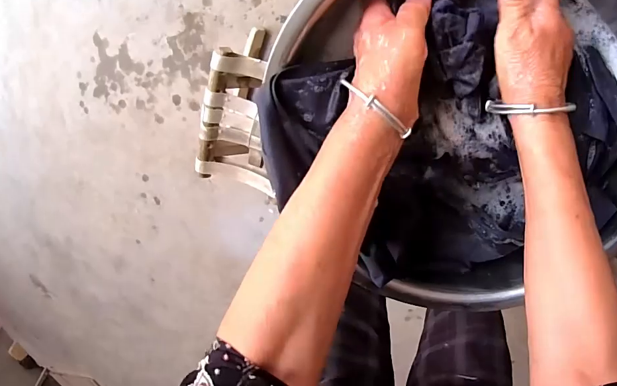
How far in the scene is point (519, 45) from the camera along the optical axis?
0.783 feet

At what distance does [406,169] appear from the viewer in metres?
0.355

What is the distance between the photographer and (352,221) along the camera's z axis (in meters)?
0.269

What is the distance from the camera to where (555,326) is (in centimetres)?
23.6

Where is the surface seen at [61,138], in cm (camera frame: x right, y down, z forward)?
(-95.9, -20.7, 133.6)

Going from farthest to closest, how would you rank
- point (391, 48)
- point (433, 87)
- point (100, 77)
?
point (100, 77) → point (433, 87) → point (391, 48)

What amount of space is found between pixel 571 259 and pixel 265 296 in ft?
0.668

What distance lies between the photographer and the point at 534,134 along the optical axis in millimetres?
242

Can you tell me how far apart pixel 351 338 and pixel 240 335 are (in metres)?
0.380

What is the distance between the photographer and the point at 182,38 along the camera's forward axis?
99.0cm

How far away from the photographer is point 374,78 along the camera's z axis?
25.7 cm

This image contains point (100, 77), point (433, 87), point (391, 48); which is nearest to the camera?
point (391, 48)

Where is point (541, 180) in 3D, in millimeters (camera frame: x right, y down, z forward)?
(154, -10, 242)

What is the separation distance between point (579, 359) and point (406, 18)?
10.55 inches

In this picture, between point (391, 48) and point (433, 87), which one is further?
point (433, 87)

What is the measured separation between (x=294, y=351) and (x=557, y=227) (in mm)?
195

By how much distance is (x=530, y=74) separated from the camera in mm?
237

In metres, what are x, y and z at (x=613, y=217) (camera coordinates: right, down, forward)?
(0.289, 0.022, 0.314)

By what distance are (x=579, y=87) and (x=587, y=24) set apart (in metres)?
0.065

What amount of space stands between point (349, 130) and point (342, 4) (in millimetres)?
119

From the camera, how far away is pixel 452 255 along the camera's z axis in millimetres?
395

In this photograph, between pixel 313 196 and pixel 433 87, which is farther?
pixel 433 87
